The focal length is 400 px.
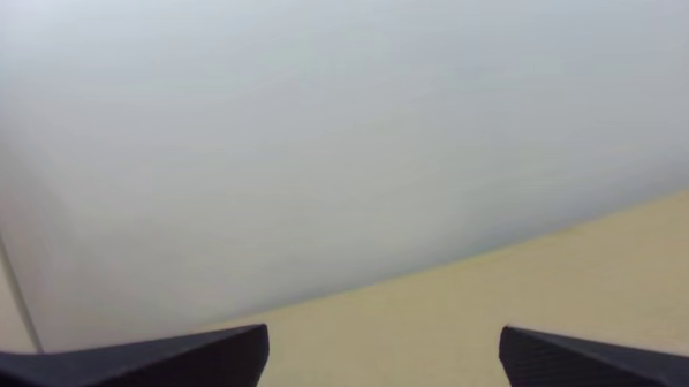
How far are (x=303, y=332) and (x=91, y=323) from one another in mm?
446

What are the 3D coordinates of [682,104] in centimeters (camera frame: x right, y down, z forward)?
(70.2, -21.7, 60.1)

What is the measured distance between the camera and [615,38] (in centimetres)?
57.9

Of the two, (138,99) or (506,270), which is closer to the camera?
(506,270)

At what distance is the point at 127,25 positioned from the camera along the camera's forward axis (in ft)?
1.764

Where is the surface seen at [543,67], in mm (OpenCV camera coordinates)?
(322, -218, 579)

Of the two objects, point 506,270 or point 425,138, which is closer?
point 506,270

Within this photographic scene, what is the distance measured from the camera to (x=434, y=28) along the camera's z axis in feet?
1.854

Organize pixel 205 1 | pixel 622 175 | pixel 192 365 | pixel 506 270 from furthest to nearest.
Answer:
1. pixel 622 175
2. pixel 205 1
3. pixel 506 270
4. pixel 192 365

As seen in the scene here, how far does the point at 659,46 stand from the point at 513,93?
0.399 meters

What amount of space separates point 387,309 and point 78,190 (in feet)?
1.743

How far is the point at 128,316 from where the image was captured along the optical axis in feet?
1.916

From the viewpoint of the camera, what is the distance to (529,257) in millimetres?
459

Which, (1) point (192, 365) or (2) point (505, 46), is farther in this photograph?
(2) point (505, 46)

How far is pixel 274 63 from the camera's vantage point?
55.9 centimetres

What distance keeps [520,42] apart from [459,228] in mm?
326

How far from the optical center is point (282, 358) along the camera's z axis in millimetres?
378

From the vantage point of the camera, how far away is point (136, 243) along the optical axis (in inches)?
22.60

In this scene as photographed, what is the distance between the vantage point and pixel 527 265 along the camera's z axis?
43.9 cm

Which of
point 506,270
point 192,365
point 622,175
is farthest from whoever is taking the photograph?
point 622,175

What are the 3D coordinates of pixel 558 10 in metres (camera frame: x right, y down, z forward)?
(0.360, -0.332, 0.570)

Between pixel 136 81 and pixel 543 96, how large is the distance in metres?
0.651

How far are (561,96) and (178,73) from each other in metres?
0.616
